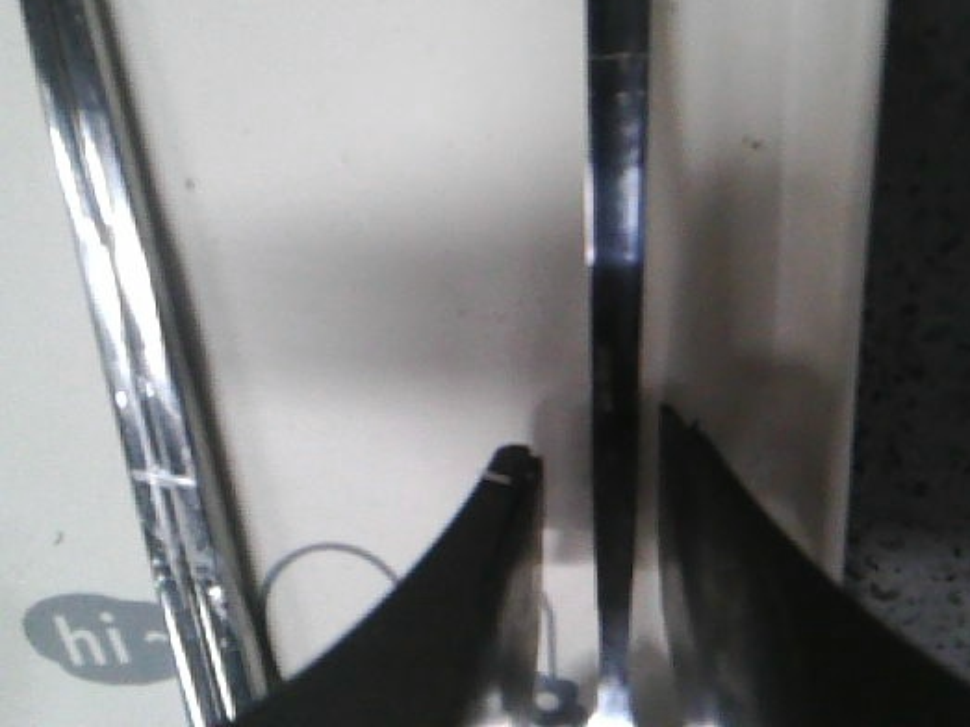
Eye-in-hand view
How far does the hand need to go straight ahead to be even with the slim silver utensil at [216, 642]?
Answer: Something like 17 mm.
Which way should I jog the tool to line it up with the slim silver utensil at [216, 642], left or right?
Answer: Confirmed: left.
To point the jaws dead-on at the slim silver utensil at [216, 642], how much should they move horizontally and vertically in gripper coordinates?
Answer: The gripper should go 62 mm left and 37 mm down.
